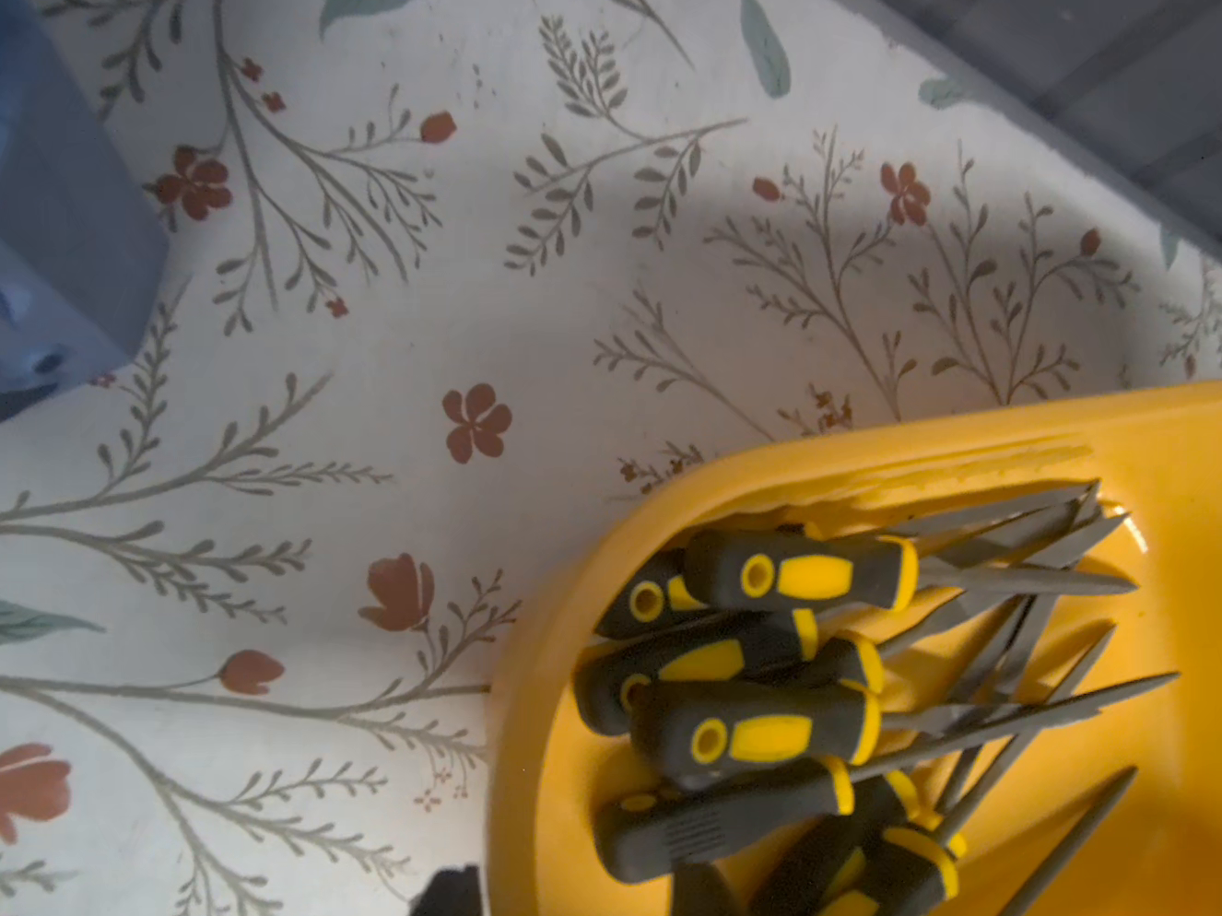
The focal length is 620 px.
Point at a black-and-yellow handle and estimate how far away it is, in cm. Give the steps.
Pixel: (736, 644)
Edges: (579, 708), (812, 614)
Size in pixels = √((812 - 579)² + (708 - 614)²) = 251 px
True size ≈ 5.3 cm
Distance = focal length · true size / size in pixels = 620 · 5.3 / 251 = 13.1 cm
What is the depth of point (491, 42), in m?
0.143
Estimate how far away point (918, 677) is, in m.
0.160
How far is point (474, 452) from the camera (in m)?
0.139
